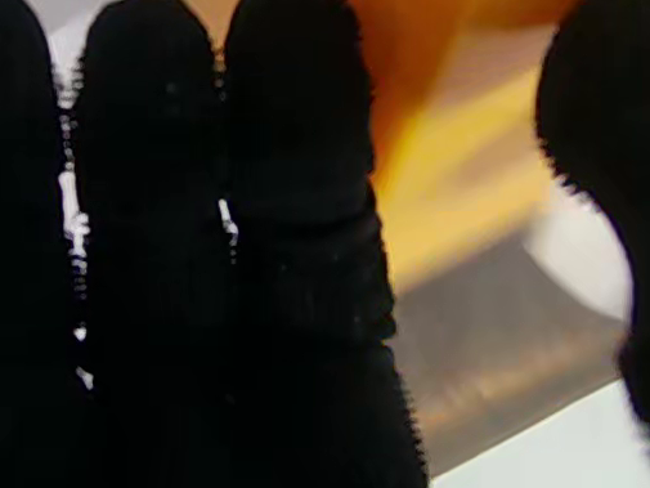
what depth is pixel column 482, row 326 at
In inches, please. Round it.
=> About 20 in.
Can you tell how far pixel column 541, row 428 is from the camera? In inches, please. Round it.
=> About 20 in.
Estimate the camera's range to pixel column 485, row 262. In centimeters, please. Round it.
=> About 53 cm.
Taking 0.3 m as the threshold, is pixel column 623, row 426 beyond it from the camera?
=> Yep.
